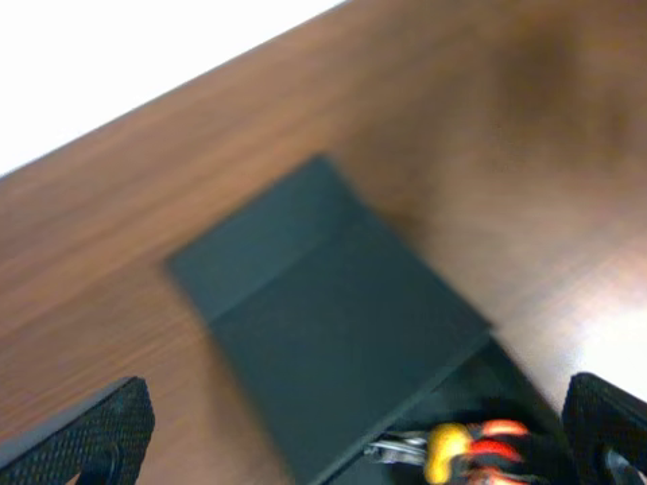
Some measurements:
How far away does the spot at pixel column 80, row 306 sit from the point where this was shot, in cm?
44.1 centimetres
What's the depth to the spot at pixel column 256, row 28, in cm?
49.1 centimetres
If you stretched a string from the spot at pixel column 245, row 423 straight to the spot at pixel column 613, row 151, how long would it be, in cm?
48.9 centimetres
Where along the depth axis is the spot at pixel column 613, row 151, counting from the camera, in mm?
469 millimetres
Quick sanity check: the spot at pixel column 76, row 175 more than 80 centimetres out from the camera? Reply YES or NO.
NO
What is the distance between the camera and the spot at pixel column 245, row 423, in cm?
41.3 centimetres
